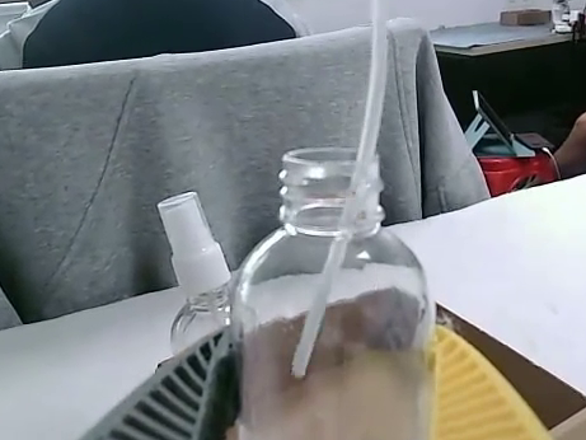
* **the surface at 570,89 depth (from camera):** 70 inches
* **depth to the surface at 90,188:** 18 inches
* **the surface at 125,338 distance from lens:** 17 inches
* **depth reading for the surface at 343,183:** 4 inches
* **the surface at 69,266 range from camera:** 19 inches
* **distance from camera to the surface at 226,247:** 20 inches
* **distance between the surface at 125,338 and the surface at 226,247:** 5 inches
